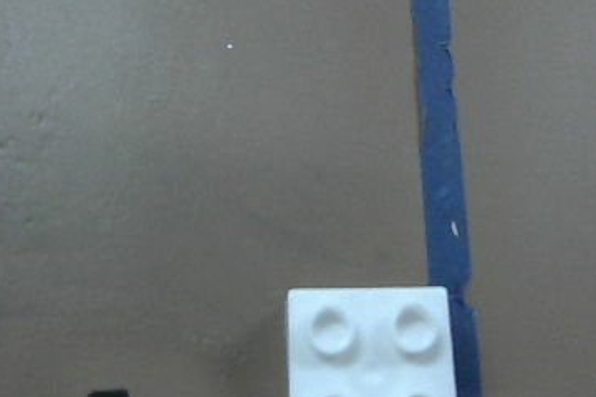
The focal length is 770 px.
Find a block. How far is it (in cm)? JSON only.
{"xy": [371, 353], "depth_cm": 14.9}
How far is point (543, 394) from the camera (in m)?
0.170
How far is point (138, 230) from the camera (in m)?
0.174
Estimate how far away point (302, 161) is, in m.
0.183
